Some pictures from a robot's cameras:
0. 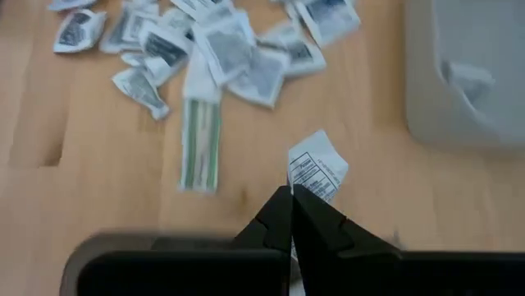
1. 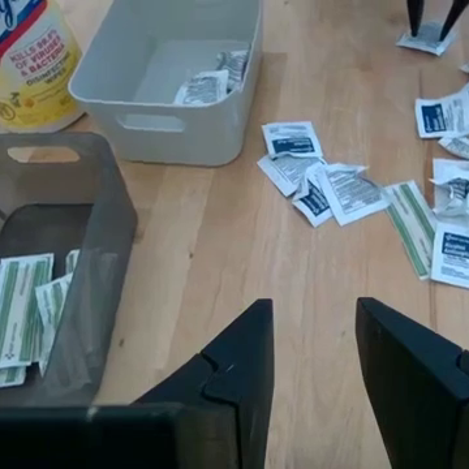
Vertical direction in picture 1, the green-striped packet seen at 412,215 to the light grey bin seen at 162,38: up.
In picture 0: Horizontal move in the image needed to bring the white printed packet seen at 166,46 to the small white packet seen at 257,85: right.
